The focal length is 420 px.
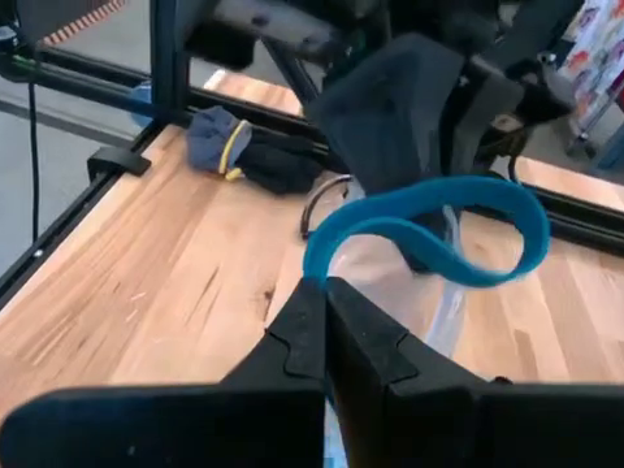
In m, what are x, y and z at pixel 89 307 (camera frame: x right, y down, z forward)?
(-0.166, 0.055, 0.303)

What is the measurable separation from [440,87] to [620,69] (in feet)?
9.076

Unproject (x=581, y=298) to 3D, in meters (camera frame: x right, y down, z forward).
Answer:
(0.275, 0.066, 0.448)

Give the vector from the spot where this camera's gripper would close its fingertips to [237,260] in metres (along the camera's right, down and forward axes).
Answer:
(-0.070, 0.005, 0.263)

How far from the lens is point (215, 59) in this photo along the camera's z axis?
0.478 feet

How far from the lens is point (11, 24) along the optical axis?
1.569ft

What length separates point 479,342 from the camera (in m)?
0.373

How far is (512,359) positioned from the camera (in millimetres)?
368

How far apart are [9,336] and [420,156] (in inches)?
11.44

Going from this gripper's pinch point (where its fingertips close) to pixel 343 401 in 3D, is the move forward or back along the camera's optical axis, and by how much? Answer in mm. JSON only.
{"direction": "back", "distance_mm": 26}

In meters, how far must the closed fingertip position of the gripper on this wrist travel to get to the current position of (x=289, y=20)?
0.092

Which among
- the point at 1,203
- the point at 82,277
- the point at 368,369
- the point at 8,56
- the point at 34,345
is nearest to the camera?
the point at 368,369

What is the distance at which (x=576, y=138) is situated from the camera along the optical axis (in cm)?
250.5

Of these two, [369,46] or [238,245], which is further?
[238,245]

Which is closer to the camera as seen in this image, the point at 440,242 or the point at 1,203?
the point at 440,242

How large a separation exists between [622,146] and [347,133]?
239.1 centimetres

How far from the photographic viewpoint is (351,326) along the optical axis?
0.079 metres

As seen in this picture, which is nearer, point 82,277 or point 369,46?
point 369,46

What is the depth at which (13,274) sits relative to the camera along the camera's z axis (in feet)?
1.008

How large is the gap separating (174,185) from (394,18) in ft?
1.090

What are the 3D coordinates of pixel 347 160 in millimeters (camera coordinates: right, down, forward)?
(14, -29, 167)

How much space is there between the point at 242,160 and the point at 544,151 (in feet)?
7.737

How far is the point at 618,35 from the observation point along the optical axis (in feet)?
7.625

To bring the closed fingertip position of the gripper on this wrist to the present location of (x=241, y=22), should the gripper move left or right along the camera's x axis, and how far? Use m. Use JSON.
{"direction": "left", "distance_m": 0.026}

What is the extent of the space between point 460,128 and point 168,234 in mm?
287

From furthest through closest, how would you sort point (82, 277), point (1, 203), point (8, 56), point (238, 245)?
point (1, 203), point (8, 56), point (238, 245), point (82, 277)

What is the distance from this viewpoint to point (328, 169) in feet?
1.580
